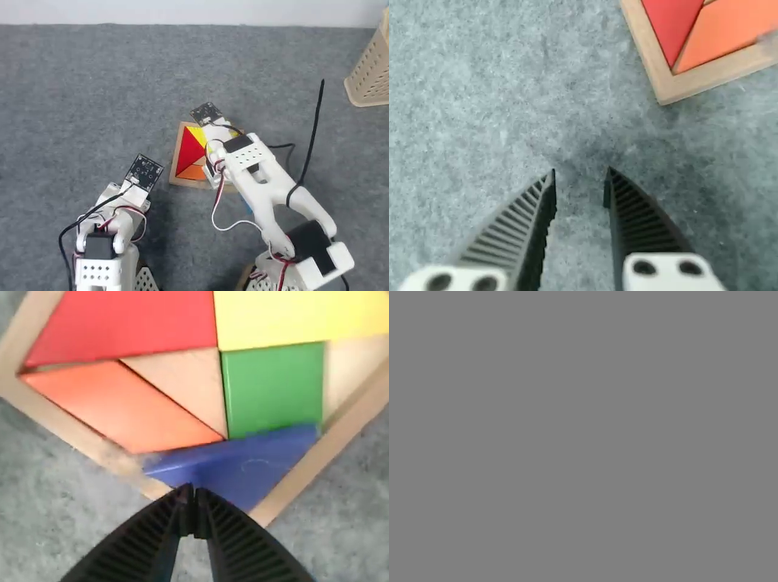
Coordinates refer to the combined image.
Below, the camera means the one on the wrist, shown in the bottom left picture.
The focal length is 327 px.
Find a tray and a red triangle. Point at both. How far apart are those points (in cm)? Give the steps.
Tray: pixel (0, 376), depth ≈ 11.8 cm
Red triangle: pixel (130, 313), depth ≈ 10.9 cm
Gap in the image plane ≈ 5.2 cm
Depth gap = 11.8 − 10.9 = 0.9 cm
Distance = √(gap in the image plane² + depth gap²) = √(5.2² + 0.9²) = 5.3 cm
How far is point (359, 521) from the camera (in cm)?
14.7
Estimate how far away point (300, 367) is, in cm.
11.6
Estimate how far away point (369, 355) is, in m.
0.120
